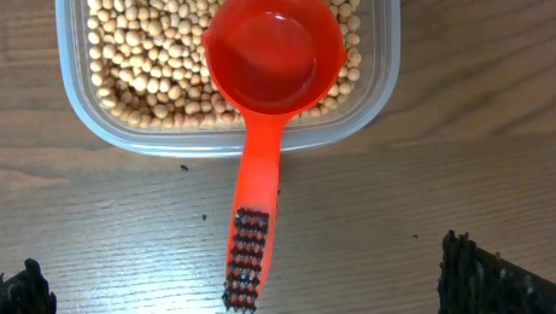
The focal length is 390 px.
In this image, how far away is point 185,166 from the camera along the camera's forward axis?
256mm

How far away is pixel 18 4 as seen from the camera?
228mm

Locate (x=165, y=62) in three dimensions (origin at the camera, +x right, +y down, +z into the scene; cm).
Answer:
(-5.9, -5.0, 20.1)

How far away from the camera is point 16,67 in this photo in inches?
9.18

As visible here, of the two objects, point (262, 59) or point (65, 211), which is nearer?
point (262, 59)

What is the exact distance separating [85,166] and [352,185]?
180mm

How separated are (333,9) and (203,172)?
0.421 ft

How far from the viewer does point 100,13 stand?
17.9 cm

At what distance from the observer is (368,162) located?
10.67 inches

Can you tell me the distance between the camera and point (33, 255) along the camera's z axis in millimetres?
251

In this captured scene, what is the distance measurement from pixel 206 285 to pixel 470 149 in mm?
201

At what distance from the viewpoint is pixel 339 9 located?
0.20 metres

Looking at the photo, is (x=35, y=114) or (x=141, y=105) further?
(x=35, y=114)

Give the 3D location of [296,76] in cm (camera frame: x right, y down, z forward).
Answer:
(0.9, -4.0, 19.6)

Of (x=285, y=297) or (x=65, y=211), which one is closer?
(x=65, y=211)

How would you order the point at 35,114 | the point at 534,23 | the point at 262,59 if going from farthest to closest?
the point at 534,23, the point at 35,114, the point at 262,59

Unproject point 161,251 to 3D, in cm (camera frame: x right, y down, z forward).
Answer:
(-8.0, 6.5, 26.2)

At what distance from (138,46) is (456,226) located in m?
0.24

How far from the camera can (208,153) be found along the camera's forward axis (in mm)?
193

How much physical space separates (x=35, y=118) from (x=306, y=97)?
17.9cm

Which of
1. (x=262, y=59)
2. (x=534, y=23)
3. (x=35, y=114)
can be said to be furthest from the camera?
(x=534, y=23)

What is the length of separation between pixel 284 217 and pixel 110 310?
0.14 metres

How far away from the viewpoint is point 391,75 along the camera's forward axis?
19.0 cm
